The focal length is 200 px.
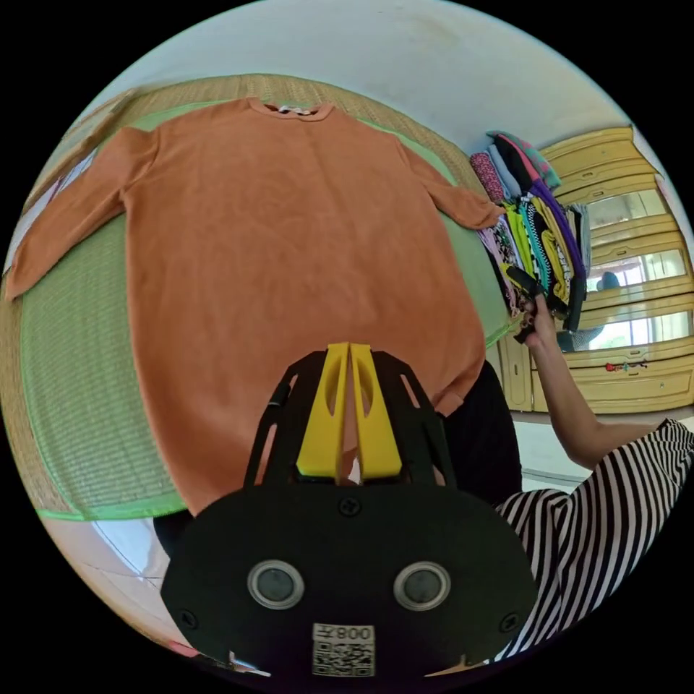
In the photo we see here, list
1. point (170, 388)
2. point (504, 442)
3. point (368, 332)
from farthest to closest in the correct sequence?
point (504, 442)
point (368, 332)
point (170, 388)

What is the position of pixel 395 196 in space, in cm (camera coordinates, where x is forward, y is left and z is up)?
(39.9, -11.2, 38.2)

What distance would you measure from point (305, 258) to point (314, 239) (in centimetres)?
4.2

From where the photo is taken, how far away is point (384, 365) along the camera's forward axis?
0.106 m

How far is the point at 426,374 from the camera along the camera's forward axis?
38.4 centimetres

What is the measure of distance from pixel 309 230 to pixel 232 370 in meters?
0.252

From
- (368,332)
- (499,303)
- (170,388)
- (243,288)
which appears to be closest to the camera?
(170,388)

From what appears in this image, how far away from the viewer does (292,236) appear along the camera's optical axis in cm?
28.7

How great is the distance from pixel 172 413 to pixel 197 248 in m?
0.225

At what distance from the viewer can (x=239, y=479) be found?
0.689 ft

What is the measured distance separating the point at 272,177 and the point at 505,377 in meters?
2.233

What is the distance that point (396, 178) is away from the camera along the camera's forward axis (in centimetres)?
40.5

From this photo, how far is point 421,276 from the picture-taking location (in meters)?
0.408

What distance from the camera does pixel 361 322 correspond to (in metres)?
0.327

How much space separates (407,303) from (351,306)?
12.6cm

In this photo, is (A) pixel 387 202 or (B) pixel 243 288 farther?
(A) pixel 387 202

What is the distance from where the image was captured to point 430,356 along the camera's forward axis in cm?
39.3

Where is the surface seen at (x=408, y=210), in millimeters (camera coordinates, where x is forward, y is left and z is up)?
(419, -148, 355)

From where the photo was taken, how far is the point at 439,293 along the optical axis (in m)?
0.430

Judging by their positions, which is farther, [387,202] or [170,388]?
[387,202]

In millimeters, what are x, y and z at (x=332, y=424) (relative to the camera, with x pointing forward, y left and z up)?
(77, 7, -28)

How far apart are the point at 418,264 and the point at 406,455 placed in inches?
17.13
